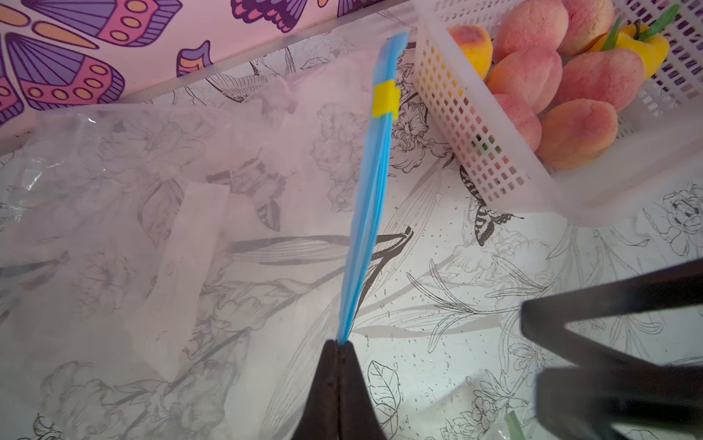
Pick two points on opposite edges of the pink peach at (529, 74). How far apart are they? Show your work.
Physical size ≈ 6.4 cm
Opposite edges: (501, 61), (557, 87)
Size in pixels = √((557 - 501)² + (87 - 61)²) = 62 px
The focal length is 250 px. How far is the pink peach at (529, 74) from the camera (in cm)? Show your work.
Distance from the camera = focal length × physical size / size in pixels = 250 × 6.4 / 62 = 25.8 cm
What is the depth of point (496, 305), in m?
0.256
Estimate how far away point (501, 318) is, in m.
0.253
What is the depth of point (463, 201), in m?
0.287
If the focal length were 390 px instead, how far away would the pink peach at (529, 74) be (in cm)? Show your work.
Distance from the camera = focal length × physical size / size in pixels = 390 × 6.4 / 62 = 40.3 cm
